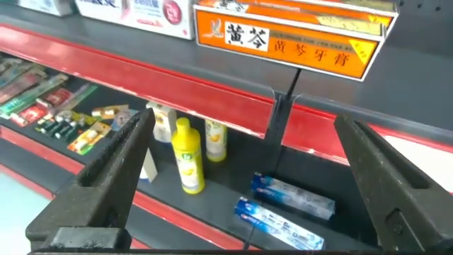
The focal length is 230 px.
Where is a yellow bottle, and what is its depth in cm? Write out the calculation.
Position in the image: (186, 144)
Opposite edges: (175, 157), (201, 154)
Span in the image = √((201 − 175)² + (157 − 154)²) = 26 px
Physical span ≈ 5.3 cm
Distance = focal length × physical span / span in the image = 230 × 5.3 / 26 = 46.9 cm
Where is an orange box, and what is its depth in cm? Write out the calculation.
Position in the image: (324, 41)
Opposite edges: (194, 14), (379, 49)
Span in the image = √((379 − 194)² + (49 − 14)²) = 188 px
Physical span ≈ 19.2 cm
Distance = focal length × physical span / span in the image = 230 × 19.2 / 188 = 23.5 cm
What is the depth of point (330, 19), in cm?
22.5
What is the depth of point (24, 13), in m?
0.35
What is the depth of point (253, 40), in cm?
25.4
